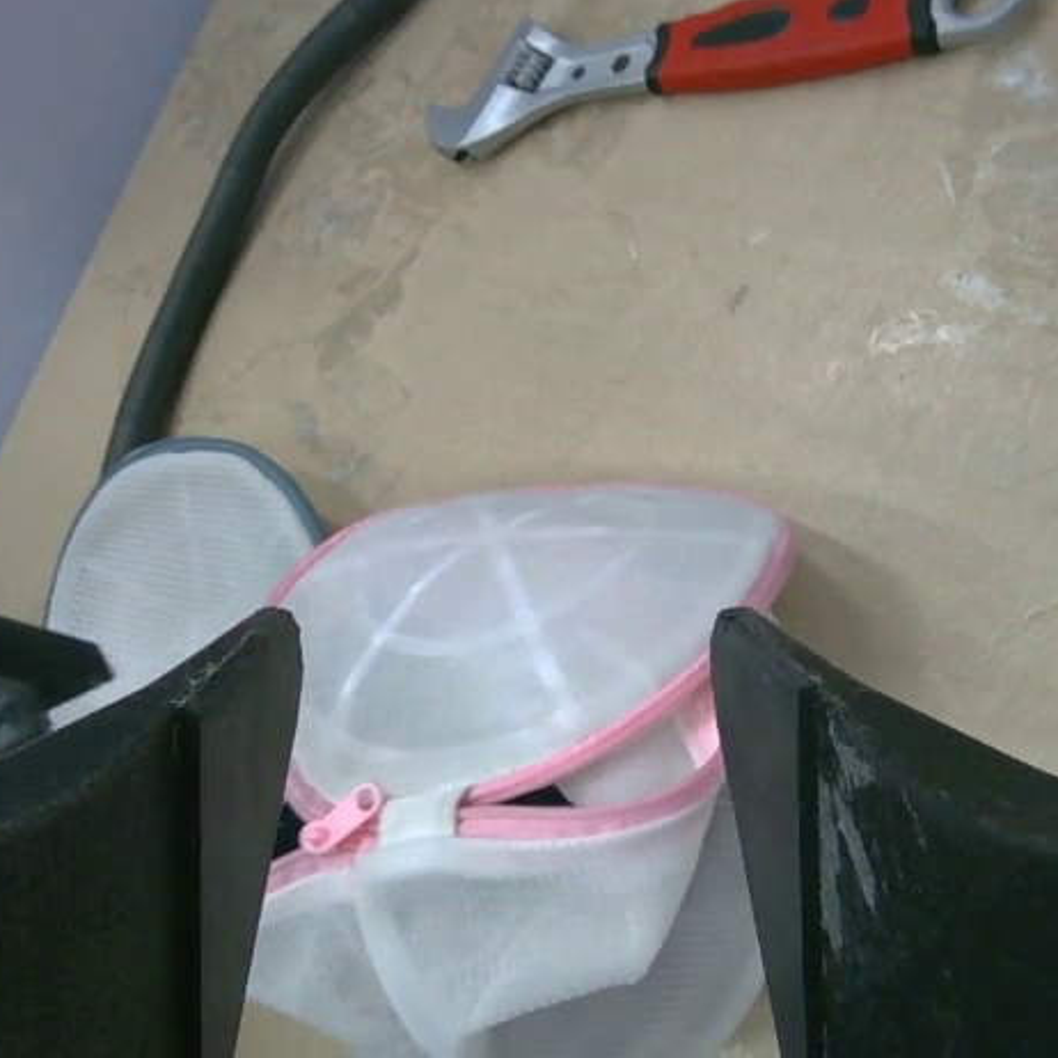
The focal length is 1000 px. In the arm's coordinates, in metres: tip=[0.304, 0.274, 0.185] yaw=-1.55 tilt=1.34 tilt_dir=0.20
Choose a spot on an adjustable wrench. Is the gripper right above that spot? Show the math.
Adjustable wrench: at (878, 17)
Spot straight below the gripper: (882, 762)
Error right in the picture ≈ 0.039 m
Error up in the picture ≈ 0.234 m
Picture right, in the arm's axes = (cos(yaw), sin(yaw)) = (cos(-1.55), sin(-1.55)) = (0.021, -1.000)
Picture up, in the arm's axes = (-sin(yaw), cos(yaw)) = (1.000, 0.021)
Move = error right · picture right + error up · picture up = 0.039 · (0.021, -1.000) + 0.234 · (1.000, 0.021) = (0.235, -0.034) m
New position = tip + move = (0.304, 0.274) + (0.235, -0.034) = (0.539, 0.240) m
Distance to move = √(0.235² + (-0.034)²) = 0.237 m
Lined up (within 0.02 m)? 0.237 ≥ 0.02, so no
